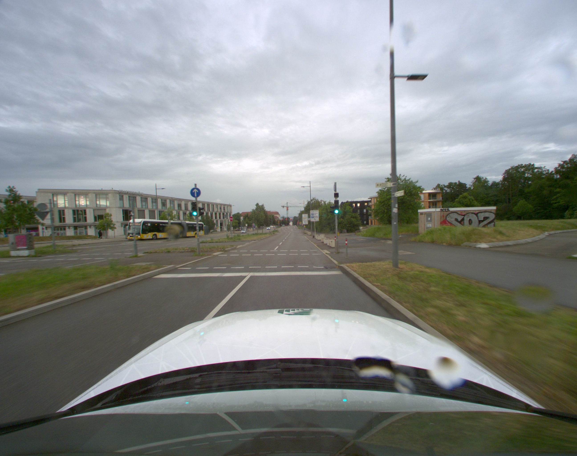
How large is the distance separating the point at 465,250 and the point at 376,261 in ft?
18.3

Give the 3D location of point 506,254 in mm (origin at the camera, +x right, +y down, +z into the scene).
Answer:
(8963, 1151, 9046)

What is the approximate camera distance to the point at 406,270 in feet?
22.1

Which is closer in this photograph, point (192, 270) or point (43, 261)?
point (192, 270)

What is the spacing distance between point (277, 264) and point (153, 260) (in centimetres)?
628

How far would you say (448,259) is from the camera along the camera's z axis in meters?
8.71

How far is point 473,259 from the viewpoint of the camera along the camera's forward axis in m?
8.34

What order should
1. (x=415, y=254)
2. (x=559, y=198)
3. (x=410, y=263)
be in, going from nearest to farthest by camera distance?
(x=410, y=263), (x=415, y=254), (x=559, y=198)

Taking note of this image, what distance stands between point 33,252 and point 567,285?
1005 inches

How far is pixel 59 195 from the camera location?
182ft

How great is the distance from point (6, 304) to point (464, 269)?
437 inches

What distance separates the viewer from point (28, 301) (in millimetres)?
4223

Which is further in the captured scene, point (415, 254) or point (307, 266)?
point (415, 254)

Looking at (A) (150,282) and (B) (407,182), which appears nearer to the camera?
(A) (150,282)

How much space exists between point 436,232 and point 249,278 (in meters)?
14.8

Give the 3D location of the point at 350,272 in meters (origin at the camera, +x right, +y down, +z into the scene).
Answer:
(1.82, 1.43, 6.76)

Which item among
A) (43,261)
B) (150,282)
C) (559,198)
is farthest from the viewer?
(559,198)

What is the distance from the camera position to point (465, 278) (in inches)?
224

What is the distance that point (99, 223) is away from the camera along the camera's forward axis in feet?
159

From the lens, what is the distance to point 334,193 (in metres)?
12.6

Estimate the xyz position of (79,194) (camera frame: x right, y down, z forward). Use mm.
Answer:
(-56090, -8264, 56786)

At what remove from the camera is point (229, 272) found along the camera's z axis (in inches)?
307

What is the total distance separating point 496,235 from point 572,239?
26.9ft
